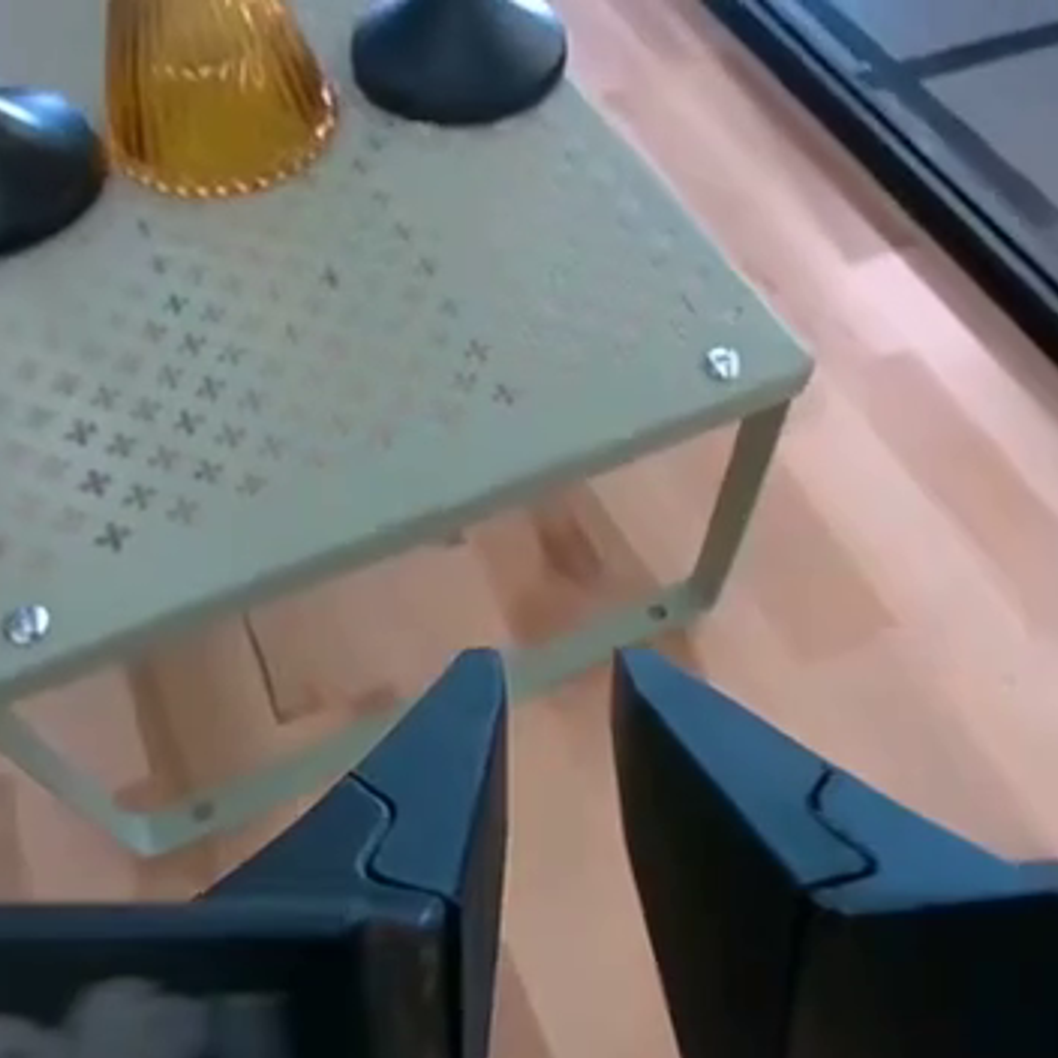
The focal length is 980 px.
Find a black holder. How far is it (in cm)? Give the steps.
Location: (452, 58)
Endpoints: (353, 63), (566, 63)
Size in pixels = 566 - 353 = 213 px
Actual size ≈ 6.6 cm
Depth = focal length × actual size / size in pixels = 980 × 6.6 / 213 = 30.4 cm
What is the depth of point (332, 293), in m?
0.256
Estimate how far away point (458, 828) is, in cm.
6.7
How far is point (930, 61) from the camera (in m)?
1.990
